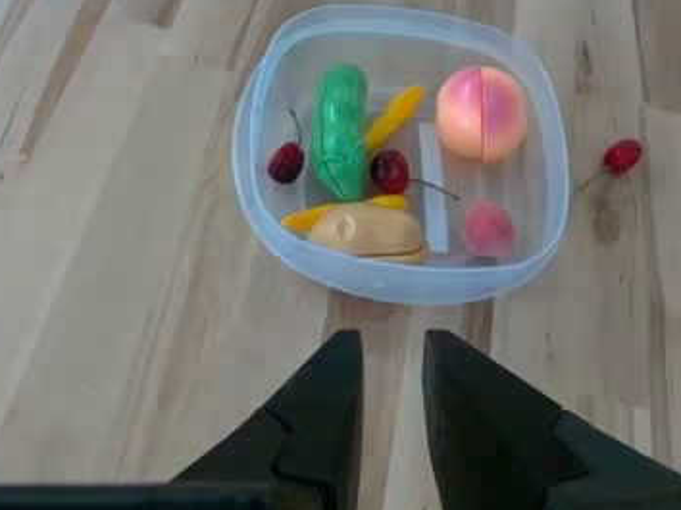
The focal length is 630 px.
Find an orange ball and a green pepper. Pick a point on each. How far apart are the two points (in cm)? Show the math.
Orange ball: pixel (481, 97), depth ≈ 33.8 cm
Green pepper: pixel (339, 153), depth ≈ 32.8 cm
Difference across the image ≈ 8.3 cm
Depth difference = 33.8 − 32.8 = 1.0 cm
Straight-line distance = √(difference across the image² + depth difference²) = √(8.3² + 1.0²) = 8.4 cm
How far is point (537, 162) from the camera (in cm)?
35.1
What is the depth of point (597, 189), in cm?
37.8
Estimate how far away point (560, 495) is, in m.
0.057
